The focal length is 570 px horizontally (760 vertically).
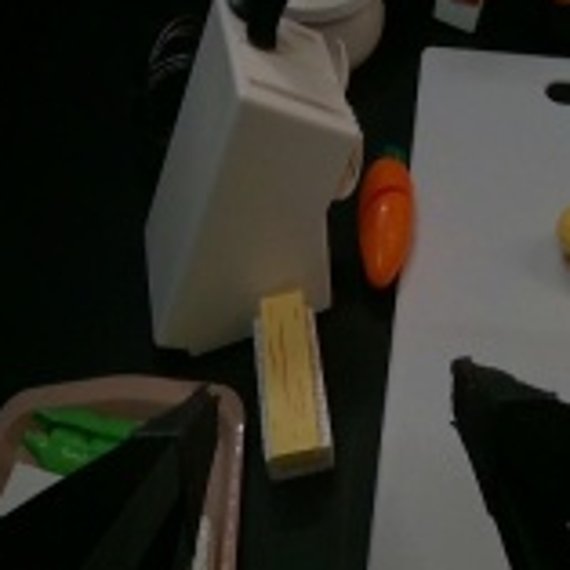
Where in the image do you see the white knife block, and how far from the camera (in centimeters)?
(237,168), 27.0 centimeters

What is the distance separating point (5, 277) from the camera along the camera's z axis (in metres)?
0.40

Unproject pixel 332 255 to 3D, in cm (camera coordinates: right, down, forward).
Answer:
(3.1, -1.4, 37.4)

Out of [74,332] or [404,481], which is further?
[74,332]

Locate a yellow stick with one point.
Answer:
(292, 379)

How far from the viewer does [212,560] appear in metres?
0.28

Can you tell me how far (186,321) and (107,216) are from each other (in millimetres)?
127

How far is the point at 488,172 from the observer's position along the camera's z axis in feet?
1.28

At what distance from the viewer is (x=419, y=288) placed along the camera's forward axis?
13.91 inches

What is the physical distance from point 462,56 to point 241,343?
0.25m

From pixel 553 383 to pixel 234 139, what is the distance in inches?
8.05

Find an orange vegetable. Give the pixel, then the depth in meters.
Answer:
(386,216), 0.348 meters

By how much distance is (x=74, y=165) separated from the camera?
0.44 metres

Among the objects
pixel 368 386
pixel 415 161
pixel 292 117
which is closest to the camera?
pixel 292 117

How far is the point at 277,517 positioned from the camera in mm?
299

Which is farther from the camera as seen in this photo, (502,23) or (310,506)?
(502,23)

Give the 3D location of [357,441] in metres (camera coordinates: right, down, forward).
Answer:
(0.041, 0.065, 0.313)

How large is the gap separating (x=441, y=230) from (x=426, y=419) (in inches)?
4.15

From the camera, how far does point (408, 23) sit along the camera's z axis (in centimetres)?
47.6

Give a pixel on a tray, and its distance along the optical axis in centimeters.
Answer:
(230, 481), 30.0 centimeters

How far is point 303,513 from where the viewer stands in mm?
298
